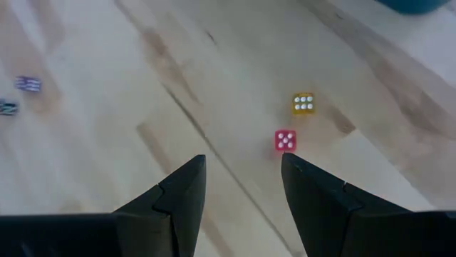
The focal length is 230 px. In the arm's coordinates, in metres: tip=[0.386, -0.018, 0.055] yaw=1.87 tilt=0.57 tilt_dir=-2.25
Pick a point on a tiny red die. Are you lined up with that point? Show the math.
Tiny red die: at (286, 140)
Where the gripper would land: (270, 161)
Offset right in the picture: about 0.012 m
Offset up in the picture: about 0.015 m
Picture right, in the arm's axes = (cos(yaw), sin(yaw)) = (cos(1.87), sin(1.87)) = (-0.295, 0.956)
Picture up, in the arm's axes = (-sin(yaw), cos(yaw)) = (-0.956, -0.295)
Move = offset right * picture right + offset up * picture up = 0.012 * (-0.295, 0.956) + 0.015 * (-0.956, -0.295) = (-0.018, 0.007) m
Target = tip + move = (0.386, -0.018) + (-0.018, 0.007) = (0.368, -0.011) m
Length of the move = sqrt((-0.018)^2 + 0.007^2) = 0.019 m
Lined up (within 0.02 m)? 0.019 < 0.02, so yes
